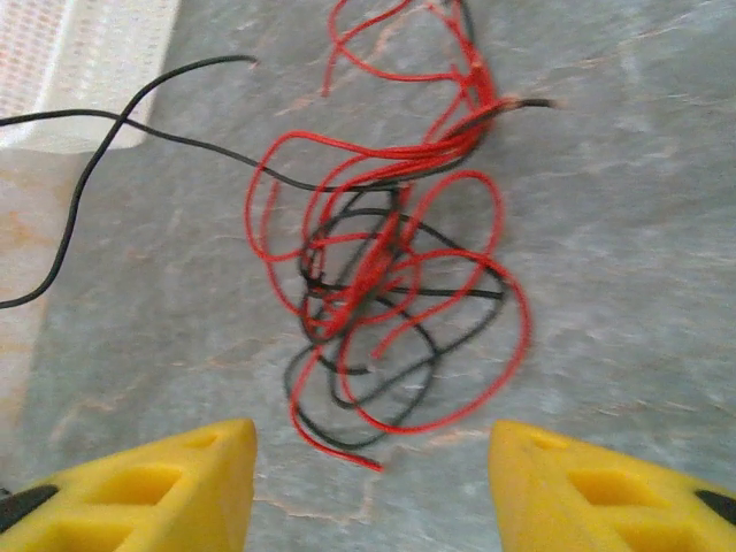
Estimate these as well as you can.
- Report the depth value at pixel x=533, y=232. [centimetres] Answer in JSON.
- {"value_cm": 22.4}
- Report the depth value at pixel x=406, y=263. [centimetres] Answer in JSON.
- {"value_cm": 24.9}
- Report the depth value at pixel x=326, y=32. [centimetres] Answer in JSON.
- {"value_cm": 34.1}
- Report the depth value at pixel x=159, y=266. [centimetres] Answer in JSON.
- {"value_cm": 40.9}
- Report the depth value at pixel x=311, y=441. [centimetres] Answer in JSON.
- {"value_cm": 27.0}
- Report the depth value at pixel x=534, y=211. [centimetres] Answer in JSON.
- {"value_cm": 22.6}
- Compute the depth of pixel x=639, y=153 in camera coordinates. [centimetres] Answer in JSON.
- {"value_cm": 20.4}
